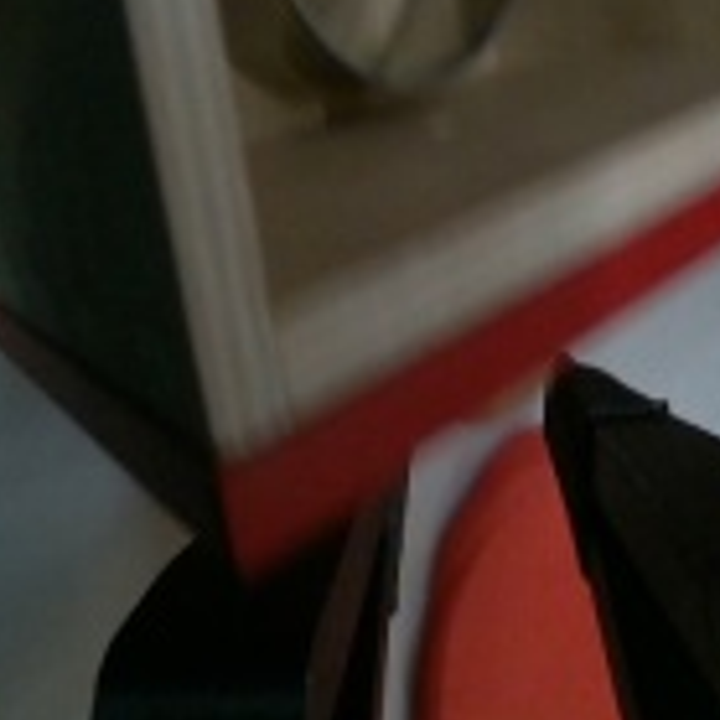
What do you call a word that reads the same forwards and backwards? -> A palindrome
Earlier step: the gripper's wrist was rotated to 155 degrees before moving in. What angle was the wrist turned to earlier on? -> 155 degrees
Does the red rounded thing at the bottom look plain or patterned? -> Plain
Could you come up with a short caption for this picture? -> Gripper beside a tilted box
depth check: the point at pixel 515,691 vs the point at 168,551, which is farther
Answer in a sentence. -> In this photo, of the point at pixel 515,691 and the point at 168,551, the more distant one is the point at pixel 515,691.
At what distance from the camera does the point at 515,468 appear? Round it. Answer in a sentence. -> Relative to the camera, the point at 515,468 sits at a depth of 20 centimetres.
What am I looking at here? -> A blurry close-up shows black gripper fingers near a tilted box-like object with pale edges and a red strip, with a rounded red shape below.
